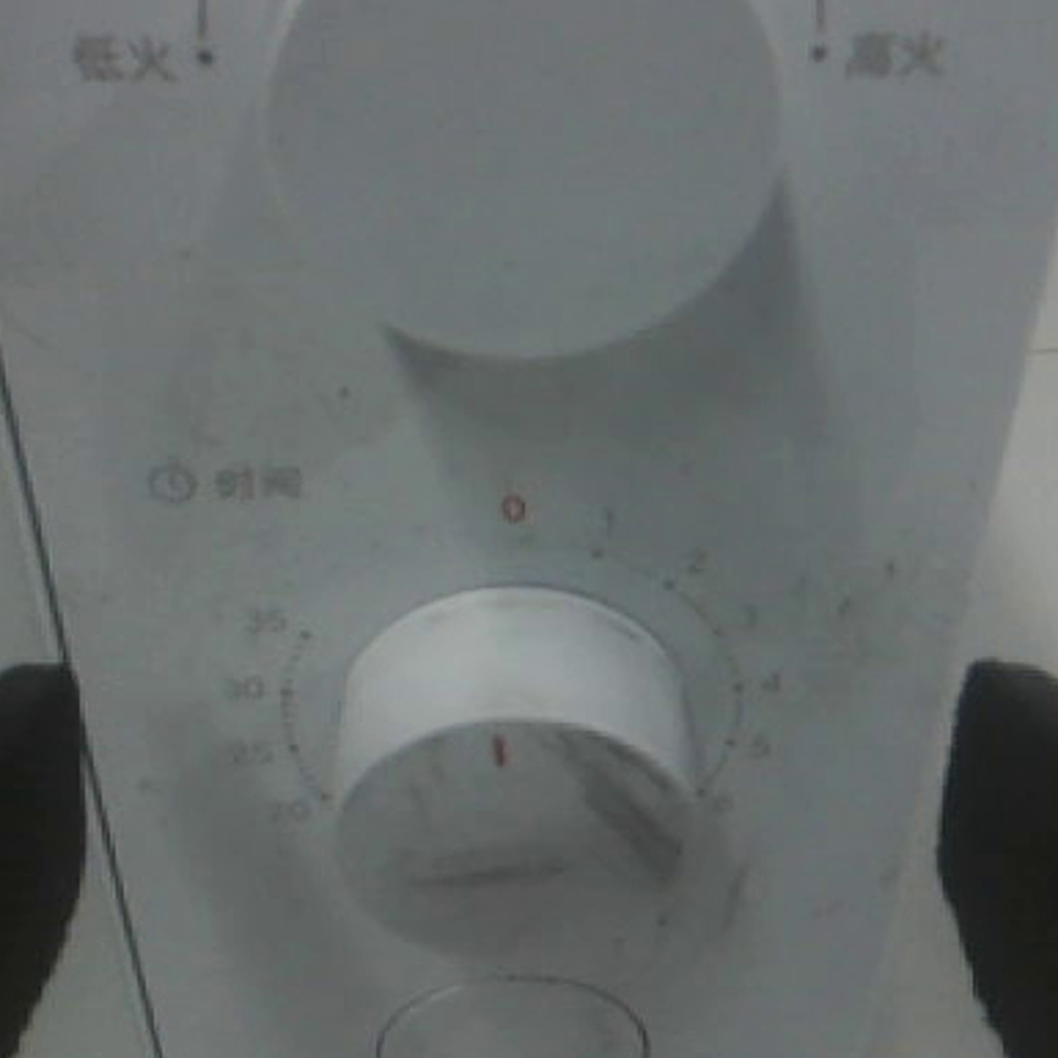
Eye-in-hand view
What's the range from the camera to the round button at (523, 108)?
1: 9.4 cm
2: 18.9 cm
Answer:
1
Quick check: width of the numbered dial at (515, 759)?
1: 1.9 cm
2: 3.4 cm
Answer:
2
